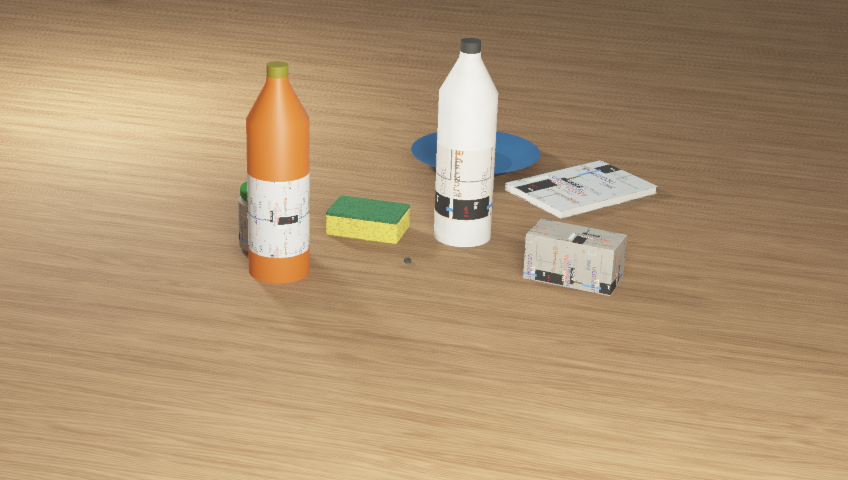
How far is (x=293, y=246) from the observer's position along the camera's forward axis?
81.88 inches

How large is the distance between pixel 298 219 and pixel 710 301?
1.953 feet

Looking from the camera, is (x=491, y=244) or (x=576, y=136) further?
(x=576, y=136)

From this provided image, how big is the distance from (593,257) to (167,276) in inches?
23.97

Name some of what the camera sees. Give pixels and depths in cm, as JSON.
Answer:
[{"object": "box", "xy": [574, 256], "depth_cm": 208.9}]

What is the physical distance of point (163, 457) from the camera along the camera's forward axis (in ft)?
5.464

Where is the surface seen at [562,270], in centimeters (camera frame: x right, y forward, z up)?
(19.9, 210.5, -4.4)

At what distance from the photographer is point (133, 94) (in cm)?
285.7

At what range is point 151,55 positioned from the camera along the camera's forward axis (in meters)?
3.100

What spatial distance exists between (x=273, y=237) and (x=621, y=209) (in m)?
0.626

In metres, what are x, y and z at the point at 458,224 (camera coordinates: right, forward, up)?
(0.052, 2.219, 0.023)

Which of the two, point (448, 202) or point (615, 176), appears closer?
point (448, 202)

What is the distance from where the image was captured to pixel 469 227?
87.45 inches

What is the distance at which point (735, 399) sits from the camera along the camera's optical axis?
1.828 meters

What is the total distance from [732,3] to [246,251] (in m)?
1.904

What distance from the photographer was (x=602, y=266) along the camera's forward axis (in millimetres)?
2077

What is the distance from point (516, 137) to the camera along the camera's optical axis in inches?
103.43

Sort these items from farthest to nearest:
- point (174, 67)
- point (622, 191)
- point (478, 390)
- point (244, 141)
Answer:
point (174, 67) → point (244, 141) → point (622, 191) → point (478, 390)
